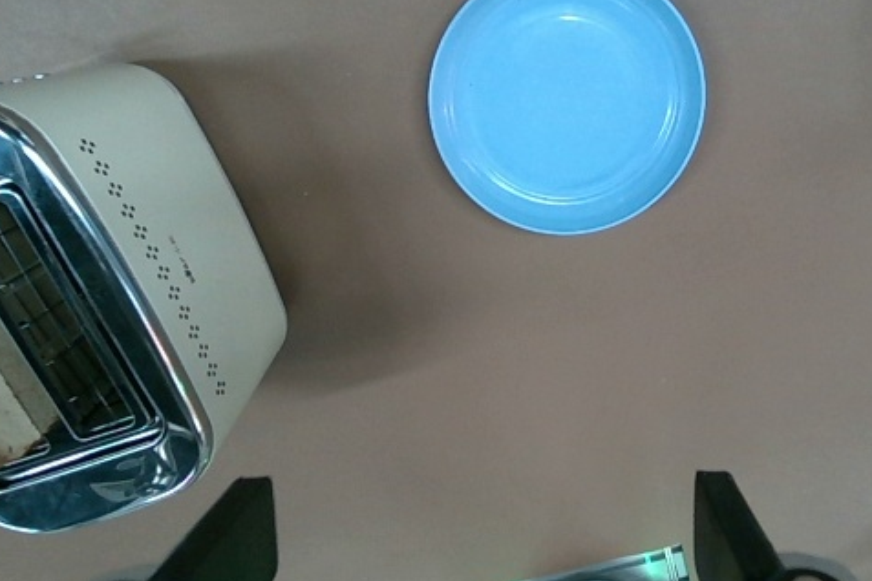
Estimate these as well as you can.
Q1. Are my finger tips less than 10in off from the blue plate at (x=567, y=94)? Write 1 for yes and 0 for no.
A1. 0

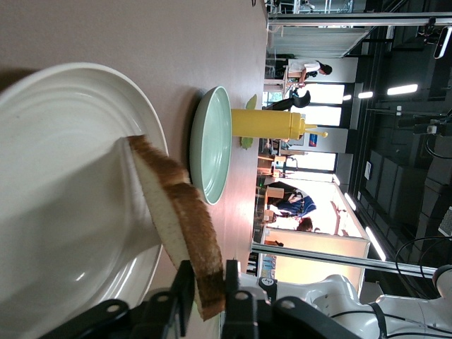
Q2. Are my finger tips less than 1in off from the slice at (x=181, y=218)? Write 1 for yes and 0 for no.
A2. 0

